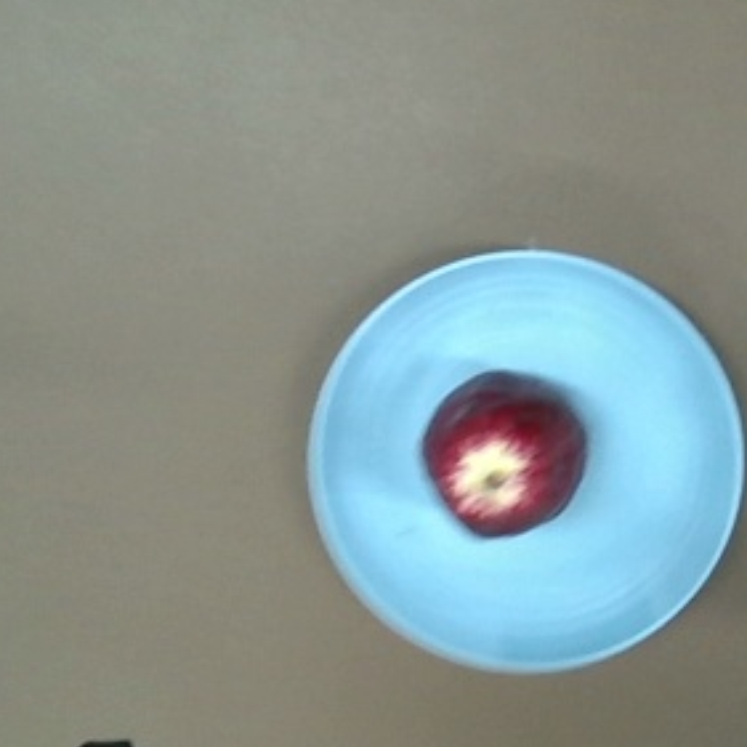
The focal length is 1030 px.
[INFO] the dark red apple at (x=506, y=439) width: 66 millimetres
[INFO] the blue plate at (x=559, y=594) - width: 200 millimetres
[INFO] depth to the dark red apple at (x=506, y=439): 415 millimetres
